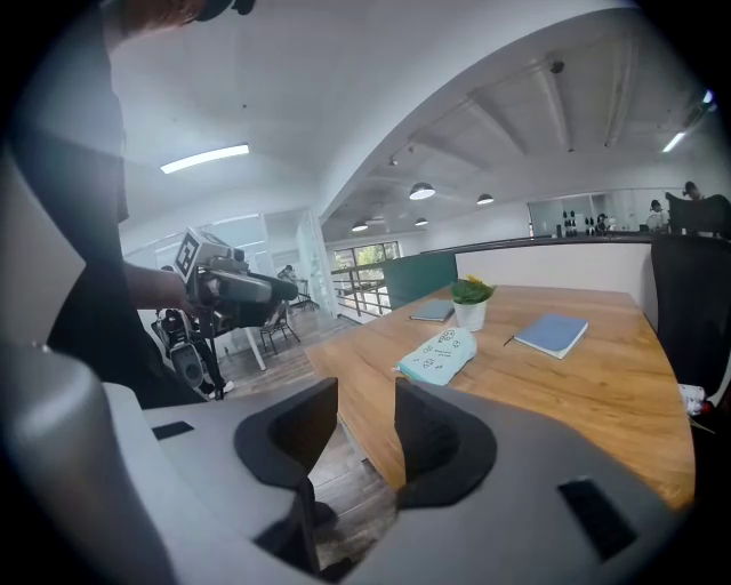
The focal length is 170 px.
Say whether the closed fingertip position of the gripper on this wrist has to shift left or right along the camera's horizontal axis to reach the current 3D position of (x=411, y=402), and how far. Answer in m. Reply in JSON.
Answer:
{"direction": "right", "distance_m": 0.031}

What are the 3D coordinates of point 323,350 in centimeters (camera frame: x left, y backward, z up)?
(16.3, -61.6, -21.0)

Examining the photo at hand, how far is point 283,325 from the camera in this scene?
267.7 cm

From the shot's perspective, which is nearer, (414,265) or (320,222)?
(414,265)

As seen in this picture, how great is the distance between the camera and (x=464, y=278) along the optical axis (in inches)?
41.04

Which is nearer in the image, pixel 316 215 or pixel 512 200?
pixel 316 215

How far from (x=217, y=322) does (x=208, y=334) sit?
0.026m

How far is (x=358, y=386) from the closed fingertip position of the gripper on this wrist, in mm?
328

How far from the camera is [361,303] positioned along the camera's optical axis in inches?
125.66

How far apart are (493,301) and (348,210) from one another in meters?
5.306

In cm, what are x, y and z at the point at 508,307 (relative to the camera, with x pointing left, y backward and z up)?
(-55.5, -56.7, -5.5)

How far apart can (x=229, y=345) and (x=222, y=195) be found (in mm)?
2764

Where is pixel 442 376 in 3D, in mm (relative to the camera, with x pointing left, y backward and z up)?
(-155, -320, -170)

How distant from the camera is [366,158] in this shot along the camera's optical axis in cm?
164.8

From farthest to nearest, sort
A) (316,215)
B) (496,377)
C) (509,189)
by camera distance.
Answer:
(509,189), (316,215), (496,377)

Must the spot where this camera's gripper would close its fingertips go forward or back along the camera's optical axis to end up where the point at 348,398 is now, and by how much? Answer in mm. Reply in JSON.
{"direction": "forward", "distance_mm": 247}

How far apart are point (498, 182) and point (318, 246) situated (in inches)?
209.89

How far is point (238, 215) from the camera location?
8.358 ft

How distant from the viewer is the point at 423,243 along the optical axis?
5.476m

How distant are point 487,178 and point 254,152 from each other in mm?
5796

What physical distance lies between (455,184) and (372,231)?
3034mm

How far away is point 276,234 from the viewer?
3.623m

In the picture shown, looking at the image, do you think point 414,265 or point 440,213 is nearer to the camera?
point 414,265

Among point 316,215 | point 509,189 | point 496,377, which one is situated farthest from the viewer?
point 509,189

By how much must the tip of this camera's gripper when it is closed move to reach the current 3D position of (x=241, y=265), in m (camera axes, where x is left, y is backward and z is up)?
(0.202, -0.140, 0.100)

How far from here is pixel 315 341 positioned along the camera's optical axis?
8.725 feet

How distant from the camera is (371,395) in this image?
34.9 cm
